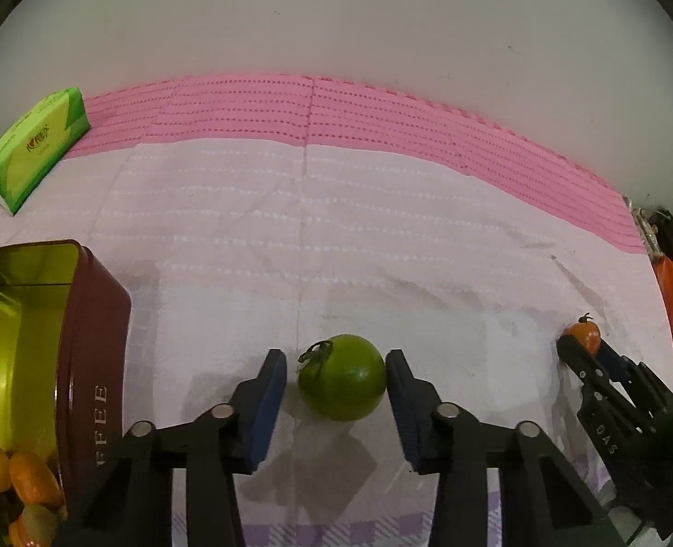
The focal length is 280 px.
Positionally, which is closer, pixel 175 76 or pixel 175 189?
pixel 175 189

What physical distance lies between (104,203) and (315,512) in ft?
0.771

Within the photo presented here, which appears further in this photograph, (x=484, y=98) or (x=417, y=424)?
(x=484, y=98)

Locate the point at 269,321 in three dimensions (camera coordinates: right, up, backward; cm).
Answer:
(-3.3, -2.3, -13.6)

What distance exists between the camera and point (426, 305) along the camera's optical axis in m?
0.155

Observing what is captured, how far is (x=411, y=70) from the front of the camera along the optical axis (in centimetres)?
26.1

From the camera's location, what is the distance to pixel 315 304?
0.145 m

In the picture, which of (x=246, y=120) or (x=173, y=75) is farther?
(x=173, y=75)

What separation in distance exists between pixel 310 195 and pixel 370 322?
0.092 metres

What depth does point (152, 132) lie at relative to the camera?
0.642 feet

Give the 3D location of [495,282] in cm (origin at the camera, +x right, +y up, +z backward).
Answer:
(10.7, -0.5, -17.1)

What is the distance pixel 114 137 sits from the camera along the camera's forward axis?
0.190 metres

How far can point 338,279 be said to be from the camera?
0.155 m

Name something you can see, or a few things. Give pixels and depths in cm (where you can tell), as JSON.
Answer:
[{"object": "dark stalk", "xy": [320, 351], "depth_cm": 10.7}, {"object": "pink-and-white checked cloth", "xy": [385, 229], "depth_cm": 17.7}, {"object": "green tissue packet", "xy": [36, 148]}]

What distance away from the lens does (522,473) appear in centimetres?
4.7

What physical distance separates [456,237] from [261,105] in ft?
0.693

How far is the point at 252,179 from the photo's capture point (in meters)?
0.180

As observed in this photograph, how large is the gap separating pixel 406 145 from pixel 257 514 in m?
0.280
